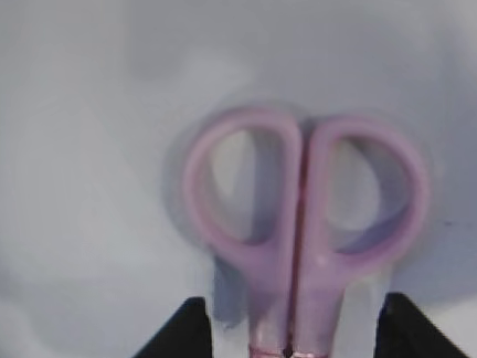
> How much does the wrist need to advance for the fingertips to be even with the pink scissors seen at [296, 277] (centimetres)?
0.5 cm
